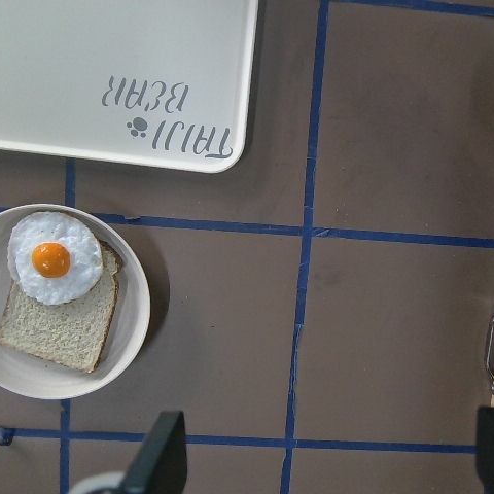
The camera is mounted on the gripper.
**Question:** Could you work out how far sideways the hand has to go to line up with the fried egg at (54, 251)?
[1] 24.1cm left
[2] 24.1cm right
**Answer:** [1] 24.1cm left

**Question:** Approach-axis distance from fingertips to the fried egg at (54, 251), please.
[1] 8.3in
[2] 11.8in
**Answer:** [2] 11.8in

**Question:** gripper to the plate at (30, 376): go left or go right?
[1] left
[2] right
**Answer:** [1] left

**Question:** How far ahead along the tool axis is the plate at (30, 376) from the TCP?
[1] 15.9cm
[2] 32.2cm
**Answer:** [2] 32.2cm

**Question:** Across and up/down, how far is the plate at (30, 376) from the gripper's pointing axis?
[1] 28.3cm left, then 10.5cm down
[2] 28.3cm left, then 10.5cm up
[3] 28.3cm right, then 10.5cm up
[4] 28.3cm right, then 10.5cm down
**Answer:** [1] 28.3cm left, then 10.5cm down

